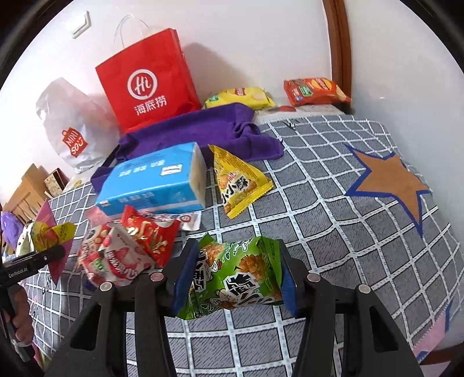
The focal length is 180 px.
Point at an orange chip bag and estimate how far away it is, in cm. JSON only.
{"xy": [321, 90], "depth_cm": 40.2}
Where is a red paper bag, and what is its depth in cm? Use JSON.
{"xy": [147, 83], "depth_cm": 33.7}
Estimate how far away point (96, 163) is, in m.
0.436
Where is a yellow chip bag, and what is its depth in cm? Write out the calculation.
Pixel: (242, 184)
Endpoints: (209, 146), (252, 202)
Span in the image = √((252 − 209)² + (202 − 146)²) = 71 px
True span ≈ 8.6 cm
Distance from the camera = focal length × true span / span in the image = 180 × 8.6 / 71 = 21.8 cm
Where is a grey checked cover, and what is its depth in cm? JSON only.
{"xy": [351, 240], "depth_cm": 15.2}
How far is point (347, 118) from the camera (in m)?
0.329
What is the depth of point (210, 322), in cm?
13.1
